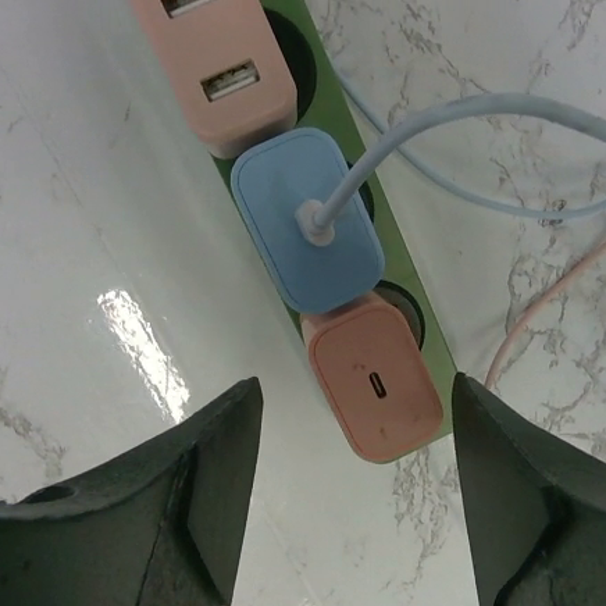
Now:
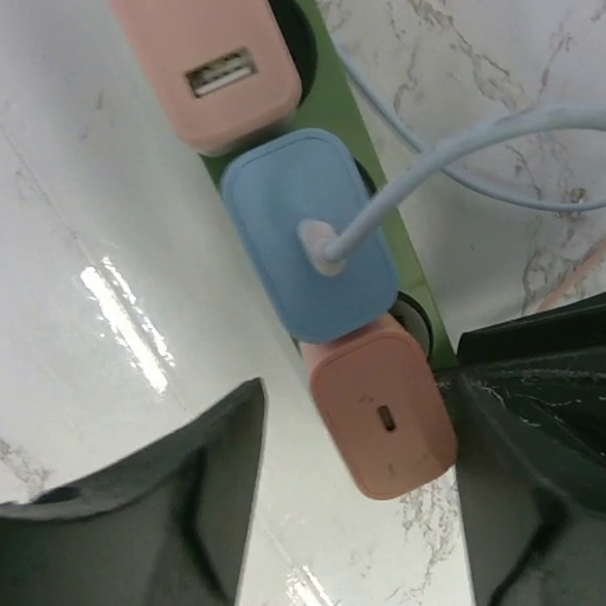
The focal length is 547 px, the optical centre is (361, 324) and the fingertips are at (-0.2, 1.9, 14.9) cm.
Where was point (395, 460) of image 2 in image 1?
[386, 424]
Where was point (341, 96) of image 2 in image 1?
[338, 109]
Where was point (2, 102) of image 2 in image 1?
[43, 113]
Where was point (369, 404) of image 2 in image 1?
[361, 371]
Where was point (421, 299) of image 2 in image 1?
[414, 291]
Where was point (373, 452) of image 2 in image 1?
[365, 416]
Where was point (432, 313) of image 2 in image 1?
[420, 304]
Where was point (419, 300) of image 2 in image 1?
[411, 292]
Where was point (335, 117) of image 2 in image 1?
[332, 127]
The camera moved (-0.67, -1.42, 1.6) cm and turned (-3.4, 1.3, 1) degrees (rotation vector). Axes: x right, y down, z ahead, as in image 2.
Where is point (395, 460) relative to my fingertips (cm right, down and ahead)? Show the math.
In image 1: (386, 424)
Lens distortion: small
With the camera's turn undone = (386, 424) rotated by (3.4, -1.3, -1) degrees = (375, 390)
Parallax in y = 390 - 460 = -70 px
Pixels from centre = 390 - 324 = 66 px
Depth = (focal length * move down - pixels from centre * move ahead) / parallax = (547 * (-1.42) - 66 * 1.6) / (-70) = (-776.74 - 105.6) / (-70) = -882.34 / (-70) = 12.6 cm
Right of the camera = (x - centre x) * depth / focal length = (395 - 361) * 12.6 / 547 = 0.8 cm
Down from the camera = (y - centre y) * depth / focal length = (460 - 324) * 12.6 / 547 = 3.1 cm
From the fingertips = (right, down, depth) - fingertips = (0.8, 3.1, 12.6) - (-0.2, 1.9, 14.9) = (1.0, 1.2, -2.3) cm
Between the fingers? yes
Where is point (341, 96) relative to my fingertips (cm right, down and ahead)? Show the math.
In image 1: (338, 109)
Lens distortion: small
With the camera's turn undone = (338, 109) rotated by (3.4, -1.3, -1) degrees = (321, 71)
Parallax in y = 71 - 96 = -25 px
Pixels from centre = 71 - 324 = -253 px
Depth = (focal length * move down - pixels from centre * move ahead) / parallax = (547 * (-1.42) - (-253) * 1.6) / (-25) = (-776.74 - (-404.8)) / (-25) = -371.94 / (-25) = 14.9 cm
Right of the camera = (x - centre x) * depth / focal length = (341 - 361) * 14.9 / 547 = -0.5 cm
Down from the camera = (y - centre y) * depth / focal length = (96 - 324) * 14.9 / 547 = -6.2 cm
From the fingertips = (right, down, depth) - fingertips = (-0.5, -6.2, 14.9) - (-0.2, 1.9, 14.9) = (-0.3, -8.1, 0.0) cm
Between the fingers? no
